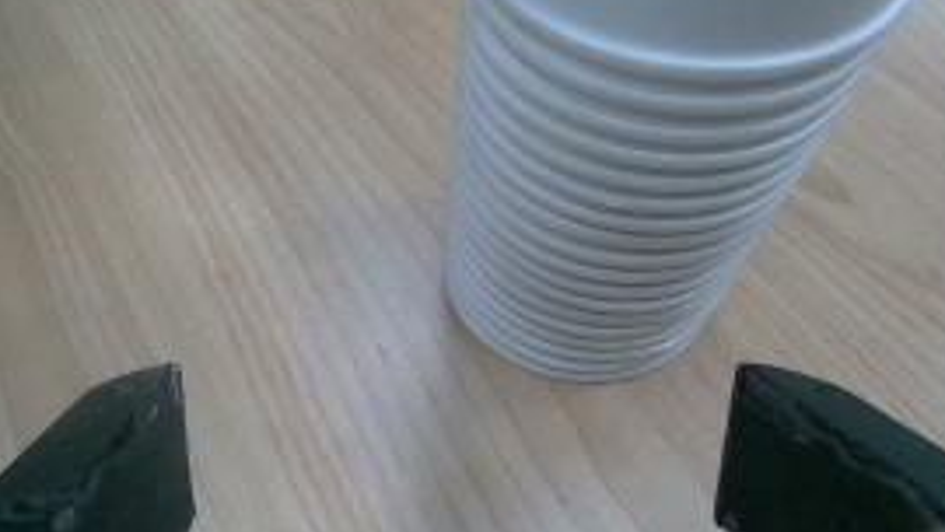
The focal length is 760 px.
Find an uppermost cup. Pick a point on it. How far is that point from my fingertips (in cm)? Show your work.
Where the fingertips would meet: at (454, 414), depth: about 11.2 cm
Uppermost cup: at (708, 15), depth: about 10.4 cm
Ahead = object depth - fingertip depth = 10.4 - 11.2 = -0.8 cm
Right of the fingertips: about 3.4 cm
Down from the fingertips: about -5.5 cm
Total distance = sqrt(ahead^2 + right^2 + down^2) = sqrt((-0.8)^2 + 3.4^2 + (-5.5)^2) = 6.5 cm
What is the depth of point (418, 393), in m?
0.191
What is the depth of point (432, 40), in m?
0.255
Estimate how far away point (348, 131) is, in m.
0.235
